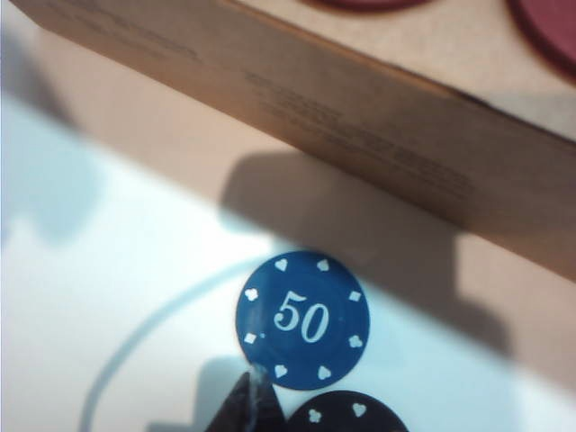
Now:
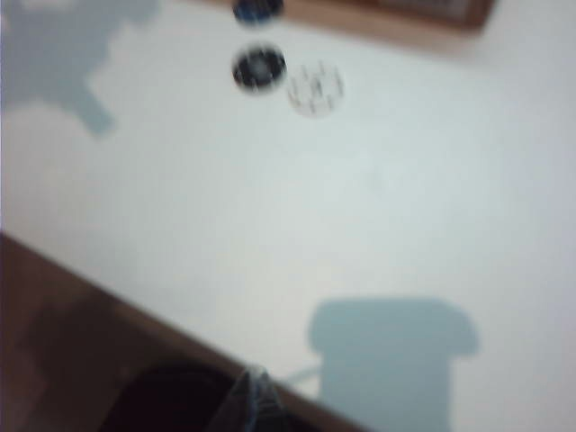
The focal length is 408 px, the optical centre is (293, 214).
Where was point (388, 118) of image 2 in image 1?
out of view
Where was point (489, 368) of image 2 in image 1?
out of view
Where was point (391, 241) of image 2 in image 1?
out of view
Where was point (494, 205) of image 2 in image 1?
out of view
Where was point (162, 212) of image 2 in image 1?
out of view
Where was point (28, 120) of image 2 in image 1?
out of view
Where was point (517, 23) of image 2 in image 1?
out of view
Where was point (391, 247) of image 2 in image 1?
out of view
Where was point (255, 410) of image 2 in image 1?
on the gripper
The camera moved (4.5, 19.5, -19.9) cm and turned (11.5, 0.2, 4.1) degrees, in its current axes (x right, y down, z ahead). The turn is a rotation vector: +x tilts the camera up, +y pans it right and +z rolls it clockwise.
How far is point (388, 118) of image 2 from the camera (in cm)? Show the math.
Match in image 1: out of view, so can't triangulate
Estimated depth ≈ 27.3 cm
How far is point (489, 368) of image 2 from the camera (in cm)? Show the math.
Match in image 1: out of view, so can't triangulate
Estimated depth ≈ 21.3 cm
